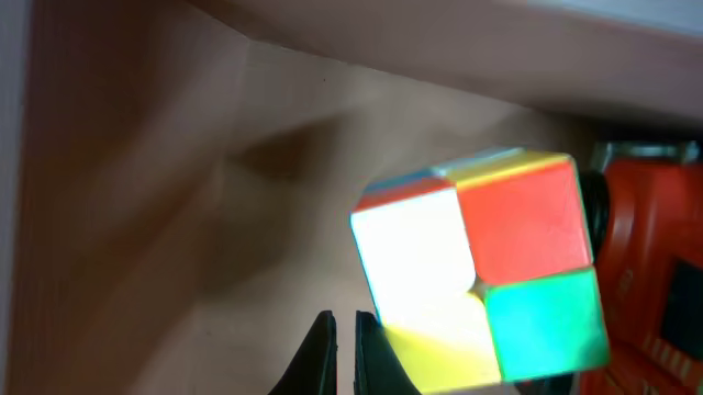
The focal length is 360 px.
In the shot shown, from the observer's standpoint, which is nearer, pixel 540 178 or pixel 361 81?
pixel 540 178

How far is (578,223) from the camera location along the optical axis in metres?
0.07

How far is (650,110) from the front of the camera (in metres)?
0.08

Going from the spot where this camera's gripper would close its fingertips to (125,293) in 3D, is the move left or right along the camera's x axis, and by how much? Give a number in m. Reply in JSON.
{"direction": "left", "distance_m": 0.058}

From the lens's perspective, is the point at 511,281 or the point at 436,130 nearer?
the point at 511,281

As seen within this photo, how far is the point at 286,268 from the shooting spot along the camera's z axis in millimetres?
144

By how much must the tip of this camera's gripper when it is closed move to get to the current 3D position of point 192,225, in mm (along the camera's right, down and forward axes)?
(-53, -25, 27)

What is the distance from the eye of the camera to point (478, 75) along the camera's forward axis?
9.0 centimetres

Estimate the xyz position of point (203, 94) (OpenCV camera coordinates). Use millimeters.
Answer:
(-44, -31, 107)

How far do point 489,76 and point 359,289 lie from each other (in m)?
0.09

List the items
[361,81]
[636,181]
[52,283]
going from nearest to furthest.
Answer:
[52,283] < [636,181] < [361,81]

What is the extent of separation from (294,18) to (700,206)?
4.12 inches

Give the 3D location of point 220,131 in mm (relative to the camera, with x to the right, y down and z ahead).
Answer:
(-45, -23, 125)

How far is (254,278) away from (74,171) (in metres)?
0.09

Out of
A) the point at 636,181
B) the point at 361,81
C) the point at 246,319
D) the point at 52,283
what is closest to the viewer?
the point at 52,283

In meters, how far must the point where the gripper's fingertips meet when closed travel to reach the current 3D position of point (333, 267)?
0.05

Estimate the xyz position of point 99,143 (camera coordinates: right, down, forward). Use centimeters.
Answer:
(-5.1, -1.1, 7.2)

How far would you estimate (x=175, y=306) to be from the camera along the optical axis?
122mm

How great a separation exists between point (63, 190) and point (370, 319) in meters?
0.07

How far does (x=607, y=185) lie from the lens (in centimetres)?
9.2

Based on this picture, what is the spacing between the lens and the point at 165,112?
0.09 meters

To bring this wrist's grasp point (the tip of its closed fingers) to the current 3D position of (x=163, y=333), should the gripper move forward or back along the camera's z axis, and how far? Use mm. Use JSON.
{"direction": "forward", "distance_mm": 22}

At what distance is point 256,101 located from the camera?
134mm

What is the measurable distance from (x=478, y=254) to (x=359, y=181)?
0.209ft

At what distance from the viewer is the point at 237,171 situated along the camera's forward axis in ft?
0.46

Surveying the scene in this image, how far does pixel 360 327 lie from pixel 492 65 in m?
0.07
